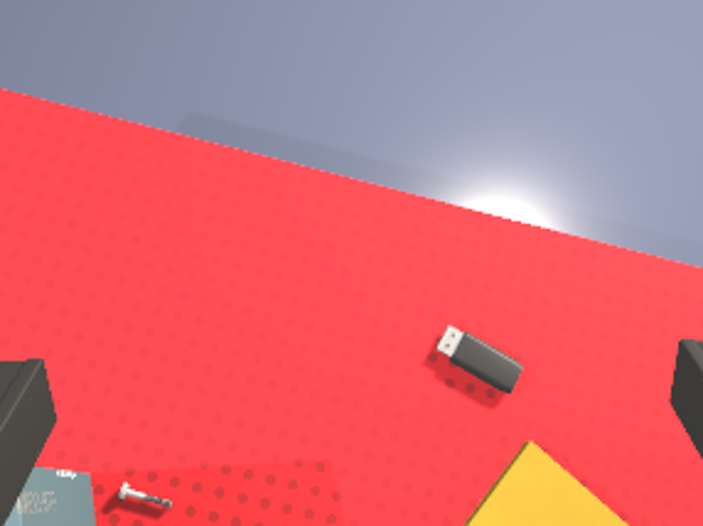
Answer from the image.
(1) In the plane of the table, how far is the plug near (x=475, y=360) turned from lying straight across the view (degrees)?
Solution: around 30°
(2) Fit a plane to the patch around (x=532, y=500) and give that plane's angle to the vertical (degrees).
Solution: around 90°
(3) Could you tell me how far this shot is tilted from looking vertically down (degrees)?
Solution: around 17°
